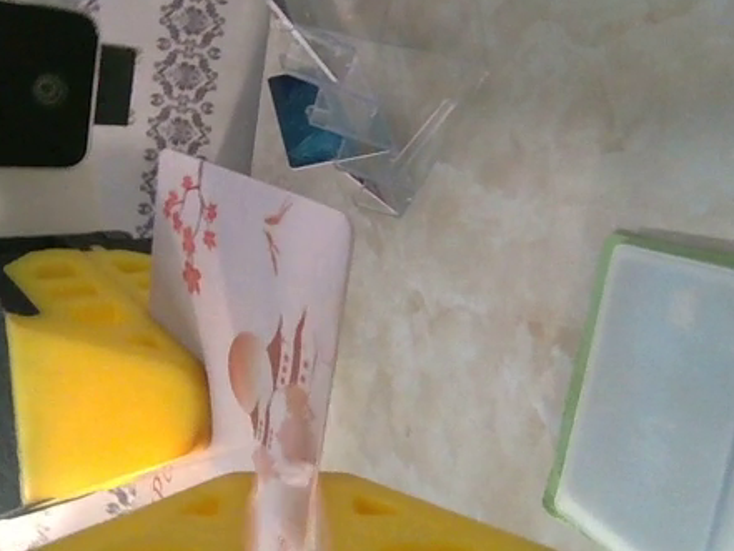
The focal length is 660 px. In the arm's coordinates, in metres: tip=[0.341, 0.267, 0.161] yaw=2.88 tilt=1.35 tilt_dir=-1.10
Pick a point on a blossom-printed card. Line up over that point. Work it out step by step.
Blossom-printed card: at (253, 258)
Where the gripper would land: (289, 505)
Error right in the image ≈ 0.006 m, ignoring height (the point only appears left of the landing spot because of the viewpoint)
Error up in the image ≈ 0.034 m
Image right, in the arm's axes = (cos(yaw), sin(yaw)) = (cos(2.88), sin(2.88)) = (-0.966, 0.259)
Image up, in the arm's axes = (-sin(yaw), cos(yaw)) = (-0.259, -0.966)
Move = error right × image right + error up × image up = 0.006 × (-0.966, 0.259) + 0.034 × (-0.259, -0.966) = (-0.015, -0.031) m
Target = tip + move = (0.341, 0.267) + (-0.015, -0.031) = (0.326, 0.236) m
Distance to move = √((-0.015)² + (-0.031)²) = 0.034 m
Lined up to begin with (within 0.02 m)? 0.034 ≥ 0.02, so no
